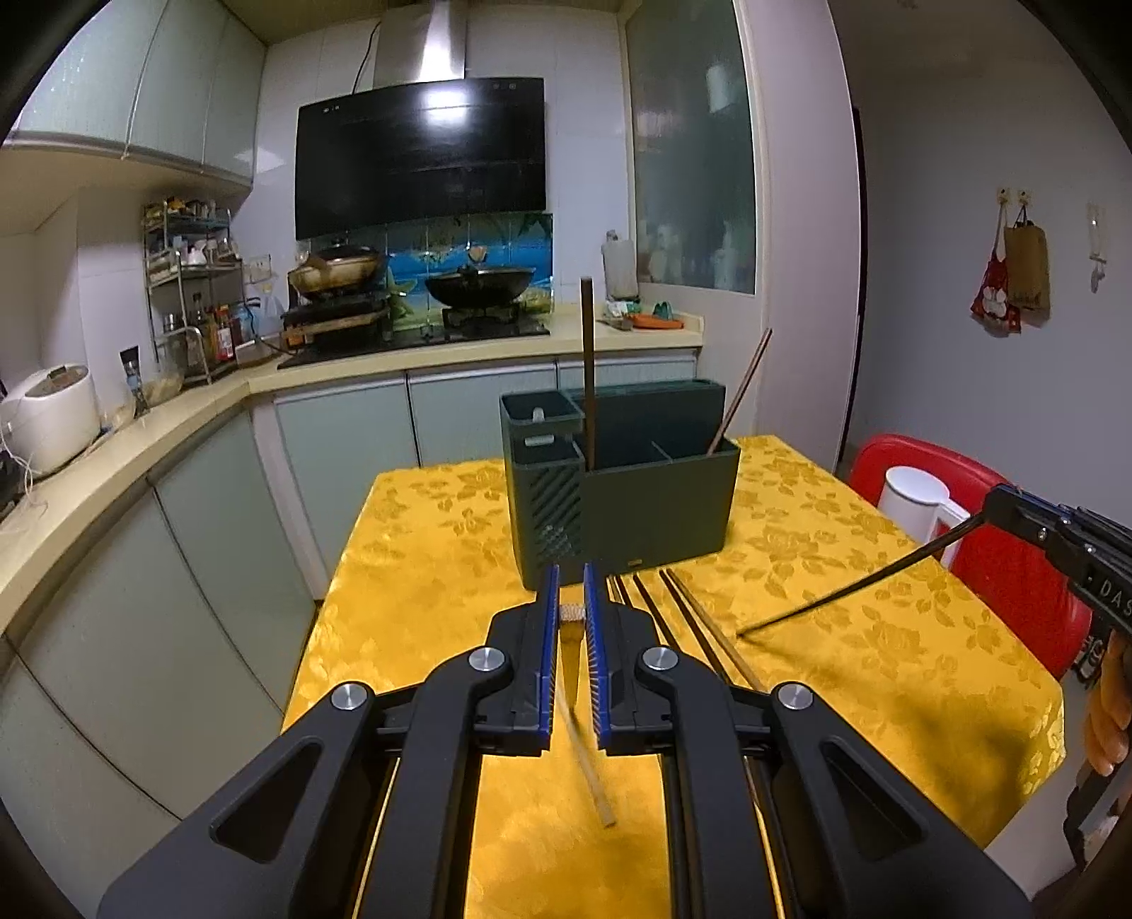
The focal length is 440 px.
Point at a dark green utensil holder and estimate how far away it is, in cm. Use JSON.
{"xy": [637, 495], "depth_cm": 36.7}
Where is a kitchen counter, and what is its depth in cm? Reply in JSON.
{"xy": [213, 404], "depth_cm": 71.3}
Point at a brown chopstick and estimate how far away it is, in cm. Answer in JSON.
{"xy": [739, 395], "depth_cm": 40.5}
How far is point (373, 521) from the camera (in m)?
0.498
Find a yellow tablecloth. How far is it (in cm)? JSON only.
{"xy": [439, 552], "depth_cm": 44.1}
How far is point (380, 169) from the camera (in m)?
1.060
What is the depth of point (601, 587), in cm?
11.0
